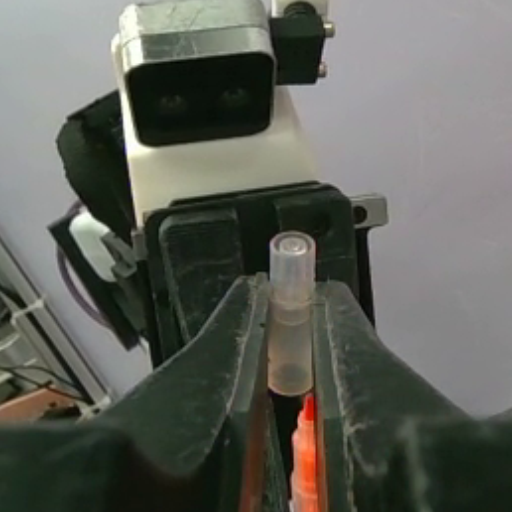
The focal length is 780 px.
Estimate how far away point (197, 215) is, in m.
0.224
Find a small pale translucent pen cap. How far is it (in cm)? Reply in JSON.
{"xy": [294, 251], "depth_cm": 13.9}
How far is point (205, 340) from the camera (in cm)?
10.6
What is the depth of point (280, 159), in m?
0.247
